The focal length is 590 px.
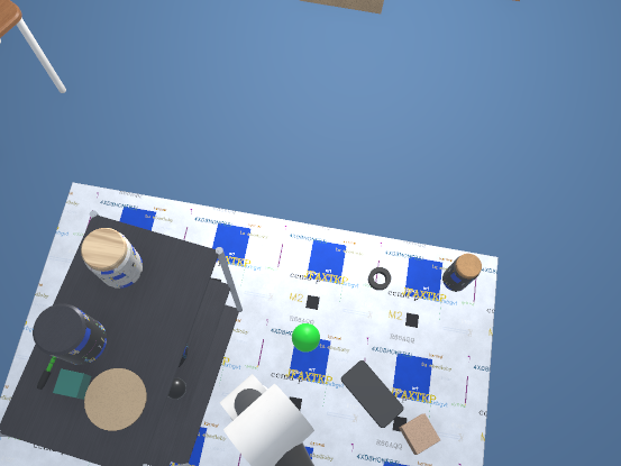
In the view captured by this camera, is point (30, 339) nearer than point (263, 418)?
No

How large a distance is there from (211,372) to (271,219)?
0.405 meters

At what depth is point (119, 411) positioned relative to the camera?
2.918 ft

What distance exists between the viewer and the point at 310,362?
1.382 metres

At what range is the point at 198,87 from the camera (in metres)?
2.452

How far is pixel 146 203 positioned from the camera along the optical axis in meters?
1.502

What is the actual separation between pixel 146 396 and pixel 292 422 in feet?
0.948

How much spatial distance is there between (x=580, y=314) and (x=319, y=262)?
48.53 inches

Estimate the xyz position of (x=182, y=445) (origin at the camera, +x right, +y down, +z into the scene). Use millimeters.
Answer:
(-285, 473, 1301)

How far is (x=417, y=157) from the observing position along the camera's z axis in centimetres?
237.9

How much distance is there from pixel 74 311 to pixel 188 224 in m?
0.669

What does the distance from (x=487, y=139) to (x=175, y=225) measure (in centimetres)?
146.2

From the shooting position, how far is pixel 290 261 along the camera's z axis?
57.66 inches

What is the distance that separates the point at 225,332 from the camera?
4.560 ft

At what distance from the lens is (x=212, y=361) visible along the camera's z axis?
4.483 feet

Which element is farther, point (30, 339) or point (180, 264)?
point (30, 339)

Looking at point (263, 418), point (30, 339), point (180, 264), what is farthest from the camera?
point (30, 339)

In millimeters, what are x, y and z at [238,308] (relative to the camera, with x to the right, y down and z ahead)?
(-168, 176, 1374)

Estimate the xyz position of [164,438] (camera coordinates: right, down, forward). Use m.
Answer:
(-0.273, 0.385, 1.093)

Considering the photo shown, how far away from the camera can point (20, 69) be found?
244.9cm

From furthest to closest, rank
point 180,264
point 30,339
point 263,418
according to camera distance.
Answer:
point 30,339 → point 180,264 → point 263,418

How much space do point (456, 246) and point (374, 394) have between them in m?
1.042
